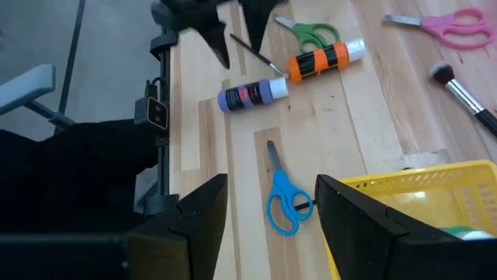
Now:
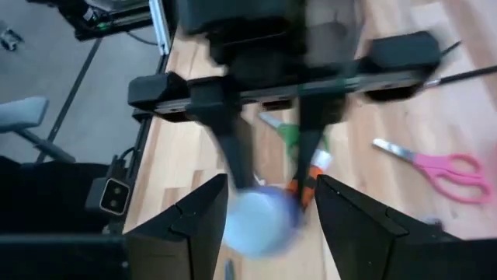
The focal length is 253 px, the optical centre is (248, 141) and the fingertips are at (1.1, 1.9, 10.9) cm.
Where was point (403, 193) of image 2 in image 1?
[413, 55]
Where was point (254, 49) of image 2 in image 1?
out of view
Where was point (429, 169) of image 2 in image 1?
[436, 27]
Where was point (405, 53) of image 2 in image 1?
out of view
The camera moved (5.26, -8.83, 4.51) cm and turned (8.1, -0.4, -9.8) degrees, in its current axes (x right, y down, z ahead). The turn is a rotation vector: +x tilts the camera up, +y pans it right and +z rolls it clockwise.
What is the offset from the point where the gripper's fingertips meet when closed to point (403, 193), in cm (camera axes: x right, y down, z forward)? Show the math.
Match in image 1: (413, 55)
Lens distortion: small
With the camera's turn undone = (413, 55) rotated by (-8.1, 0.4, 9.8) degrees = (420, 121)
Shift in y = 121 - 193 = -72 px
Pixels from centre = 121 - 141 = -20 px
Depth = (focal length * move down - pixels from centre * move ahead) / shift = (253 * (-8.83) - (-20) * 4.51) / (-72) = (-2233.99 - (-90.2)) / (-72) = -2143.79 / (-72) = 29.8 cm
Right of the camera ~ 18.5 cm
Down from the camera ~ 6.1 cm
Offset = (right, down, depth) - fingertips = (18.5, 6.1, 29.8) - (1.1, 1.9, 10.9) = (17.4, 4.2, 18.9) cm
Is that point where the fingertips would close? no
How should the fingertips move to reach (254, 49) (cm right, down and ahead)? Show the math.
Match in image 1: out of view, so can't triangulate
Depth by eye ~ 13.6 cm
Right of the camera = (x - centre x) * depth / focal length = (254 - 248) * 13.6 / 253 = 0.3 cm
Down from the camera = (y - centre y) * depth / focal length = (49 - 141) * 13.6 / 253 = -4.9 cm
Offset = (right, down, depth) - fingertips = (0.3, -4.9, 13.6) - (1.1, 1.9, 10.9) = (-0.8, -6.8, 2.7) cm
Is that point where the fingertips would close? no
